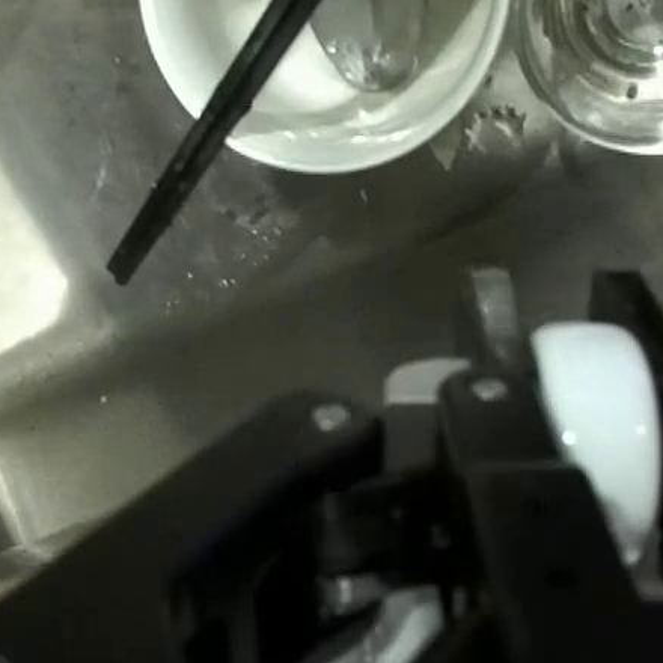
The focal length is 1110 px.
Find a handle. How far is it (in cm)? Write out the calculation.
Position in the image: (601, 430)
Endpoints: (579, 321), (641, 554)
Size in the image = sqrt((641 - 579)**2 + (554 - 321)**2) = 241 px
Actual size ~ 3.0 cm
Depth = focal length * actual size / size in the image = 1110 * 3.0 / 241 = 13.8 cm
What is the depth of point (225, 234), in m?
0.43
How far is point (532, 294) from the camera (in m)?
0.39
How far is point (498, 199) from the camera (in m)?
0.39
